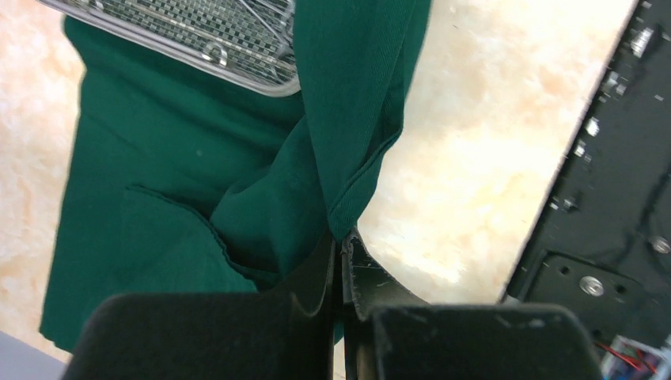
Does pixel (138, 17) appear deeper in the image than pixel (362, 129)? Return a boolean.
true
please estimate depth for pixel (98, 281)
The camera is 0.396 meters from pixel (98, 281).
Pixel (64, 213) or pixel (246, 40): which one is farther away from the camera?
It's pixel (64, 213).
Hey, which is nearer the camera, pixel (642, 143) or pixel (108, 177)?
Pixel (642, 143), by the look of it.
what is distance between pixel (108, 177) and pixel (64, 213)
Somewhere around 0.082 meters.
Estimate the true distance between pixel (362, 129) and pixel (138, 17).
Around 0.289 meters.
